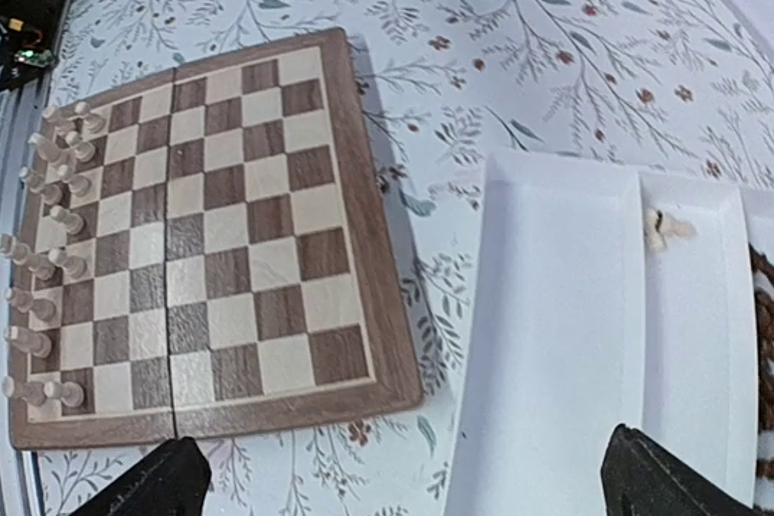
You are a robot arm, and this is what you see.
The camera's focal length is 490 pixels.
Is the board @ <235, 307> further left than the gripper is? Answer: Yes.
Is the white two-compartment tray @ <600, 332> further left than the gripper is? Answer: No.
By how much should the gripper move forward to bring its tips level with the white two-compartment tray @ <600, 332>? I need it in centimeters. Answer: 15.9 cm.
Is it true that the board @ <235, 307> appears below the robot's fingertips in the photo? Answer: No.
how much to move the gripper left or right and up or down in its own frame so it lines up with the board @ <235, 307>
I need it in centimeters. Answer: Left: 9.5 cm and down: 7.8 cm.
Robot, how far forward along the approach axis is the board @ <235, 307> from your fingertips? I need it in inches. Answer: 6.5 in.
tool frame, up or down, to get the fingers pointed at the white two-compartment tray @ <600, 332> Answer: Down.
